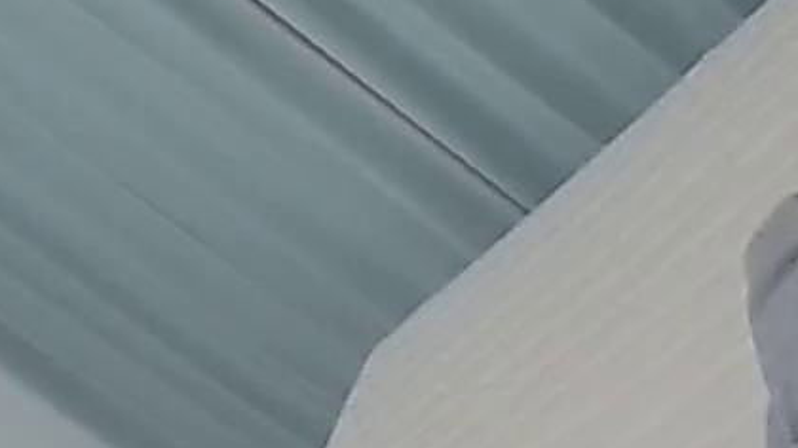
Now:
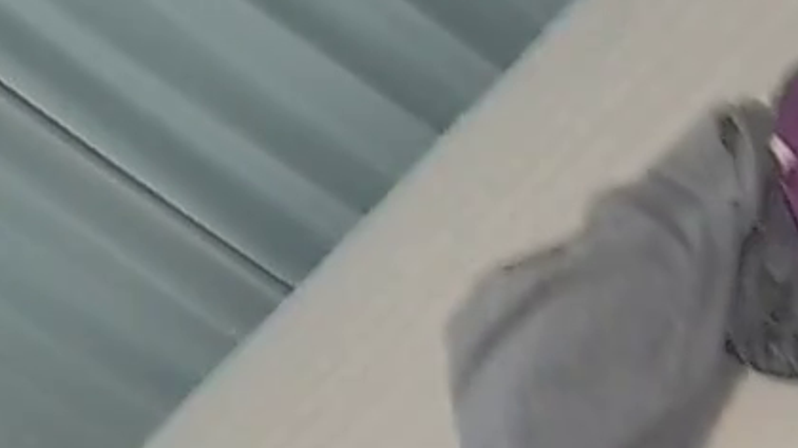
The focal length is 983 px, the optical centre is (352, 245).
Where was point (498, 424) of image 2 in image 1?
[797, 332]
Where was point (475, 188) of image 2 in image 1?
[728, 121]
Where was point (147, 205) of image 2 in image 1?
[383, 121]
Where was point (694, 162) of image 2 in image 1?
out of view
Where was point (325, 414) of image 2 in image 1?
[577, 325]
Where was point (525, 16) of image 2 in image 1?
out of view
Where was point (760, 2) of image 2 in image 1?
out of view
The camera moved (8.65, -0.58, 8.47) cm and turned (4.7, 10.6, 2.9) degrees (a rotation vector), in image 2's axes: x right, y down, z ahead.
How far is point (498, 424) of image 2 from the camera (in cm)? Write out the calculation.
Same point in image 1: (797, 332)
Lens distortion: too large to triangulate
Depth ≈ 51.1 cm
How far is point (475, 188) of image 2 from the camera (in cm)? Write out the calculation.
Same point in image 1: (728, 121)
Lens distortion: too large to triangulate
Depth ≈ 110.0 cm
